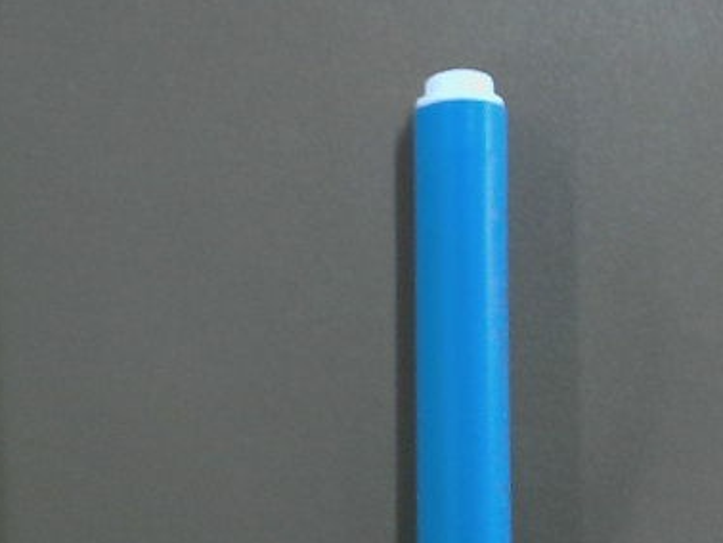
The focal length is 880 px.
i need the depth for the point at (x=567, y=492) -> 15.7 centimetres
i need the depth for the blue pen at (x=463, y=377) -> 13.9 centimetres
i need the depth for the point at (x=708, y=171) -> 15.9 centimetres
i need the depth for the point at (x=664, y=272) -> 15.8 centimetres
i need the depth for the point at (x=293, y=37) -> 15.9 centimetres
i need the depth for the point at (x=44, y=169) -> 15.8 centimetres
